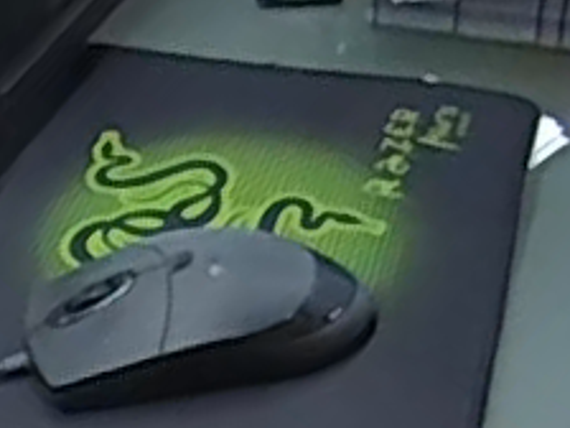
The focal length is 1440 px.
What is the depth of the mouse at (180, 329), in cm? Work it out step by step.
Edge pixels: (24, 348), (370, 290)
Actual size ≈ 11.6 cm
Apparent size = √((370 - 24)² + (348 - 290)²) = 351 px
Depth = focal length × actual size / apparent size = 1440 × 11.6 / 351 = 47.6 cm
